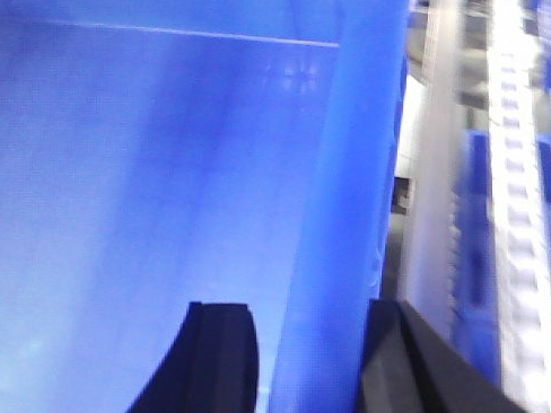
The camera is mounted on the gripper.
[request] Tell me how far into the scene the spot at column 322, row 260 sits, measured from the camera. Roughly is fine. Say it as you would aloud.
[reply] one hundred fifteen millimetres
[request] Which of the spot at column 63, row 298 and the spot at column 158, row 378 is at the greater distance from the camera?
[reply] the spot at column 63, row 298
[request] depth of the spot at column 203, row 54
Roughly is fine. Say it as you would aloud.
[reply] three hundred thirty-six millimetres
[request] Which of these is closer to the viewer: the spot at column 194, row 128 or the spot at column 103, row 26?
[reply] the spot at column 194, row 128
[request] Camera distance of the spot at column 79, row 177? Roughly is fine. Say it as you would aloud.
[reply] three hundred nineteen millimetres
